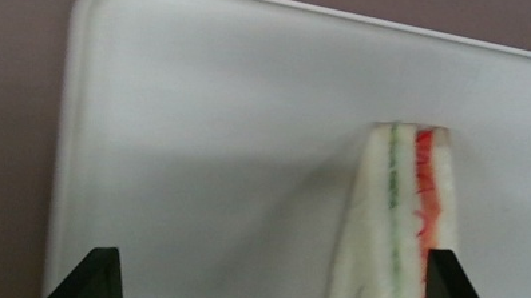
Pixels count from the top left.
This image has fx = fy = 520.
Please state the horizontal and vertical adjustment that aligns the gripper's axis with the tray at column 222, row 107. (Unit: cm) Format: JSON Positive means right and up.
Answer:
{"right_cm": -4.2, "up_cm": 1.7}
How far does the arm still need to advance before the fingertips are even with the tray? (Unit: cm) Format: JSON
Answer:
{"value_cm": 14.6}
